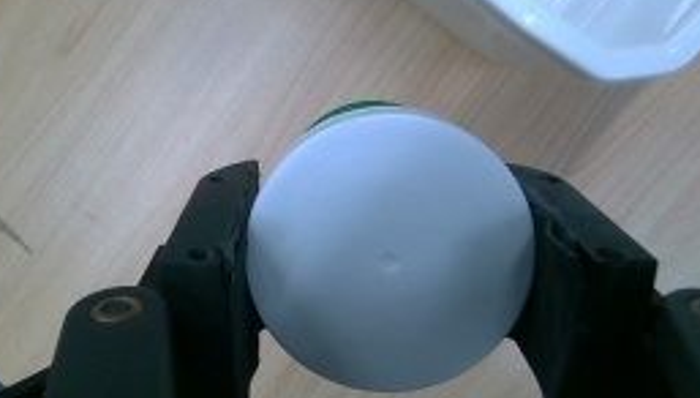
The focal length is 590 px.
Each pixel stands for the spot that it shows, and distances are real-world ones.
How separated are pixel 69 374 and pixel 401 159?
0.168ft

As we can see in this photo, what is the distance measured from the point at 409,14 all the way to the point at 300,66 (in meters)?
0.054

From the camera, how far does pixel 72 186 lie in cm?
28.5

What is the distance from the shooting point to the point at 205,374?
0.079 meters

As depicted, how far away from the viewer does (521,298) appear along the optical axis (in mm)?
91

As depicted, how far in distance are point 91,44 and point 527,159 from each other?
21.1 cm

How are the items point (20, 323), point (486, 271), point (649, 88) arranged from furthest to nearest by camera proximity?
point (20, 323), point (649, 88), point (486, 271)

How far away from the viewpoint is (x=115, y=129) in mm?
280

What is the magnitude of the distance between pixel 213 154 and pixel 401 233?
208 millimetres

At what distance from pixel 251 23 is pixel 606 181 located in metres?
0.178

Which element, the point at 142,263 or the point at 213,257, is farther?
the point at 142,263

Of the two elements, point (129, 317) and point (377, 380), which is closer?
point (129, 317)

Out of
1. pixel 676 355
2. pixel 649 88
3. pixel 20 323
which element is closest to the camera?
pixel 676 355

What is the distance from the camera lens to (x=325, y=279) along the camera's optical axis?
87 mm

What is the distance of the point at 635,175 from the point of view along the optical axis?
0.276 m

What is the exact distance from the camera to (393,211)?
8.6 centimetres

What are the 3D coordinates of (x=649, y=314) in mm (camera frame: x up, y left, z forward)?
(-15, -38, 77)

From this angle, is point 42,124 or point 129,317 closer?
point 129,317

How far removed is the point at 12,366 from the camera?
0.300 metres

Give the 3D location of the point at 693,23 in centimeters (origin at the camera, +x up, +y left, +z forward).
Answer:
(4.1, -8.0, 14.1)

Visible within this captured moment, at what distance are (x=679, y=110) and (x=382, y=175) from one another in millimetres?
236

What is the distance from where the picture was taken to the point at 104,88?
0.908 ft

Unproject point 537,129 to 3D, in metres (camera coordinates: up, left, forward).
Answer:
(0.032, -0.085, 0.274)
